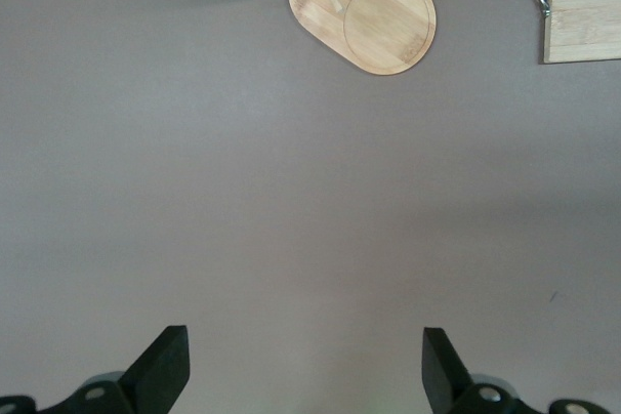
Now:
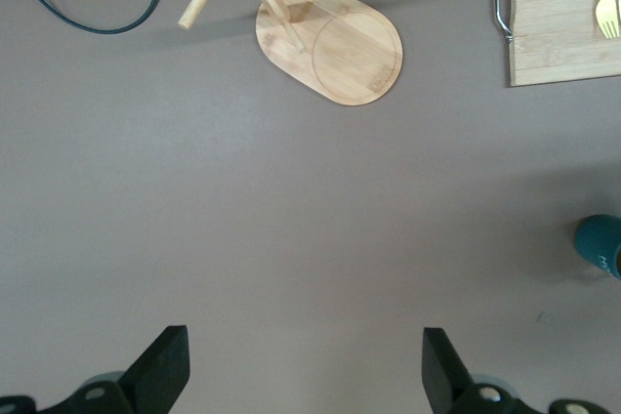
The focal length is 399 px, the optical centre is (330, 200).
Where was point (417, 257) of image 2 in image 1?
[436, 232]
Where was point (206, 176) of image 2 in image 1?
[229, 140]
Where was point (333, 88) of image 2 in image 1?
[363, 56]
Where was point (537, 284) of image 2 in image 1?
[553, 264]
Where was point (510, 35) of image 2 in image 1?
[548, 9]
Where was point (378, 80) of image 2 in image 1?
[409, 50]
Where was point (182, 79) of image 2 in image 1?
[210, 39]
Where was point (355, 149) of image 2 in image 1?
[381, 119]
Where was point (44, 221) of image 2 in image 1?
[65, 178]
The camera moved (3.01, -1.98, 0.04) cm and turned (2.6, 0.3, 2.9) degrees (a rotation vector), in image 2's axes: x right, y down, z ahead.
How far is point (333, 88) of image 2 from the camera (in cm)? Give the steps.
Same point in image 1: (363, 56)
Lens distortion: small
Corrected for the turn = (363, 56) rotated by (-2.6, -0.3, -2.9) degrees = (354, 75)
Disparity in x = 354 - 333 = 21 px
Pixels from centre = 354 - 330 = 24 px
Depth = (focal length × move right - pixels from centre × move ahead) / disparity = (399 × 3.01 - 24 × 0.04) / 21 = (1200.99 - 0.96) / 21 = 1200.03 / 21 = 57.1 cm
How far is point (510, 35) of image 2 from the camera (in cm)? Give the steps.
Same point in image 1: (548, 9)
Lens distortion: small
Corrected for the turn = (548, 9) rotated by (-2.6, -0.3, -2.9) degrees = (532, 21)
Disparity in x = 532 - 510 = 22 px
Pixels from centre = 532 - 330 = 202 px
Depth = (focal length × move right - pixels from centre × move ahead) / disparity = (399 × 3.01 - 202 × 0.04) / 22 = (1200.99 - 8.08) / 22 = 1192.91 / 22 = 54.2 cm
